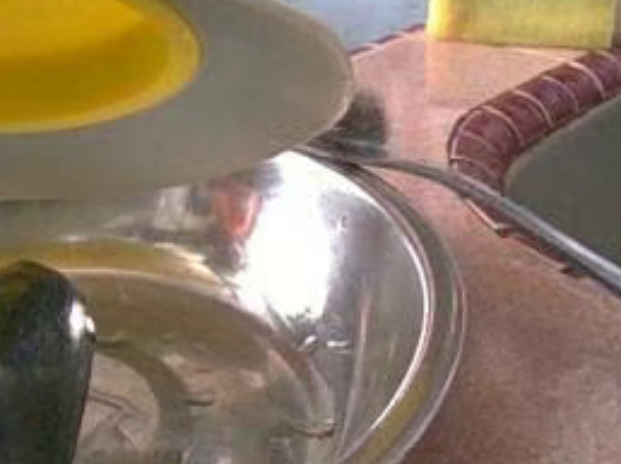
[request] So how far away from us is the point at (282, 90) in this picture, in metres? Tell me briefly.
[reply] From the lens, the point at (282, 90) is about 0.120 metres away.
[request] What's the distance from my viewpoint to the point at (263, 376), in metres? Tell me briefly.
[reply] Relative to the camera, the point at (263, 376) sits at a depth of 0.172 metres.
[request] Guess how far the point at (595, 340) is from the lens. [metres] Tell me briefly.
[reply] The point at (595, 340) appears at a camera distance of 0.182 metres.
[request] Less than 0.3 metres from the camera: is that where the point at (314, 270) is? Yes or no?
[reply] yes
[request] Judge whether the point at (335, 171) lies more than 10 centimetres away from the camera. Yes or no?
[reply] yes
